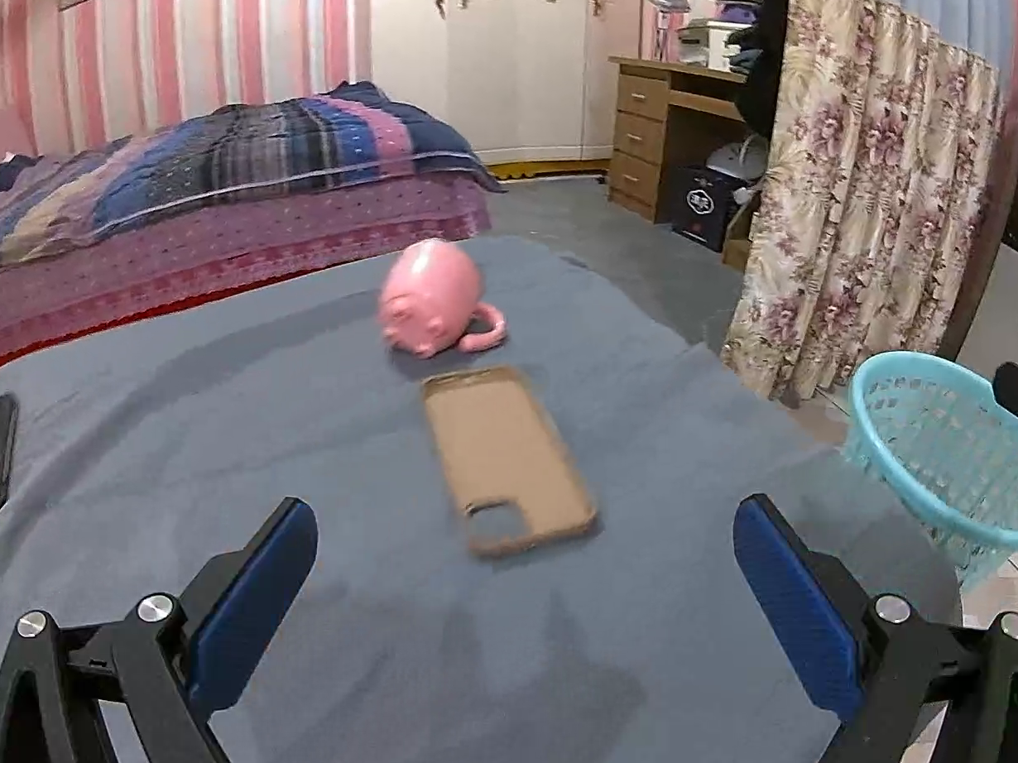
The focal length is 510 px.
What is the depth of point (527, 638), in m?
0.215
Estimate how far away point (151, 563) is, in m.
0.222
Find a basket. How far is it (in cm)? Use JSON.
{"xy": [915, 413], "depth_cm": 43.0}
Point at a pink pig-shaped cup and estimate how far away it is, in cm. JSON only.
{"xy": [432, 286], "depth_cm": 37.9}
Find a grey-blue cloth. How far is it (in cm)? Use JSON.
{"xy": [574, 723], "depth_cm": 17.9}
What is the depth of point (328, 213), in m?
1.144
